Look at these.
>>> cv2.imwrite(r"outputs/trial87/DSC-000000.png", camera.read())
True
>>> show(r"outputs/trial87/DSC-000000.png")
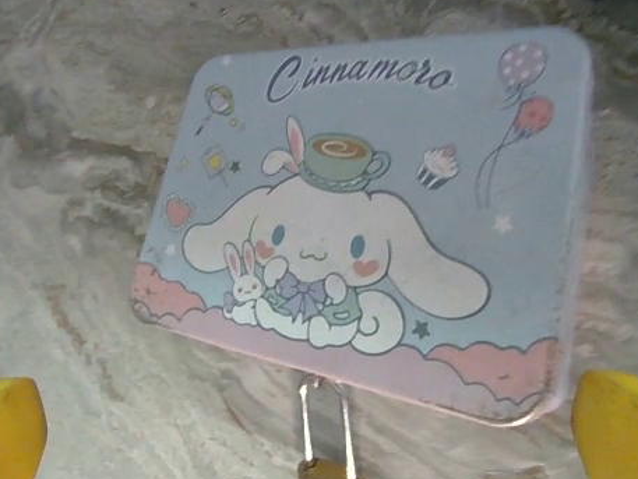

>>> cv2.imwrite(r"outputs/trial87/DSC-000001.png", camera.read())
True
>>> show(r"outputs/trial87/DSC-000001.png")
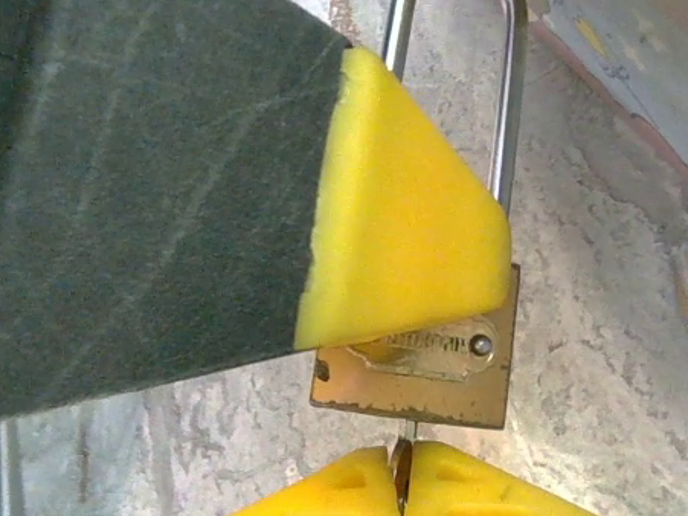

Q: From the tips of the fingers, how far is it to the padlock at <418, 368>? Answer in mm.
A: 19 millimeters
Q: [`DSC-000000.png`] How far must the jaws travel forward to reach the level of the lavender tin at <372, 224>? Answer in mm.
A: 101 millimeters
